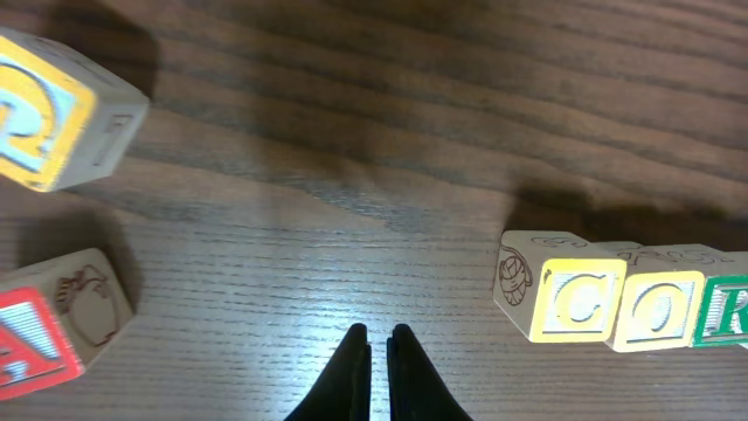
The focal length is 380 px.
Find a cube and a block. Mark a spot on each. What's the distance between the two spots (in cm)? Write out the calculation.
Cube: pixel (66, 313), depth ≈ 10.6 cm
Block: pixel (74, 111), depth ≈ 9.1 cm
Gap in the image plane ≈ 5.5 cm
Depth gap = 10.6 − 9.1 = 1.5 cm
Straight-line distance = √(gap in the image plane² + depth gap²) = √(5.5² + 1.5²) = 5.7 cm
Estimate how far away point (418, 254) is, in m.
0.14
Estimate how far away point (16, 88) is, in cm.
8.8
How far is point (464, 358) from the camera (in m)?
0.16
